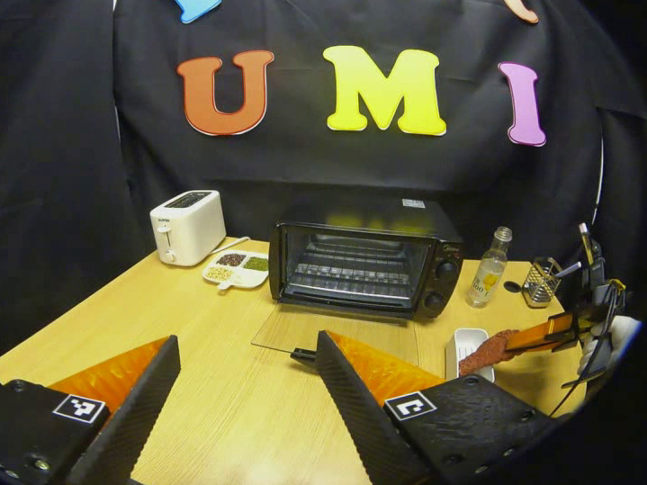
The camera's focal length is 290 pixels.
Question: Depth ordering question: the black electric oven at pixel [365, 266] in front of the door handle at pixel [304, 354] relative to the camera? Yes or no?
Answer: no

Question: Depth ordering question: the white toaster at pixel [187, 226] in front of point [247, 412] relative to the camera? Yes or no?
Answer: no

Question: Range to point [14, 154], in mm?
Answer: 360 mm

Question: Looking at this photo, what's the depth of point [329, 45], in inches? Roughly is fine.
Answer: 24 in

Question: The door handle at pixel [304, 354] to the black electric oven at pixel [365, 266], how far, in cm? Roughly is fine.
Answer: 26 cm

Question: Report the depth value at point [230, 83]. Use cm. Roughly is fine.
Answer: 65 cm

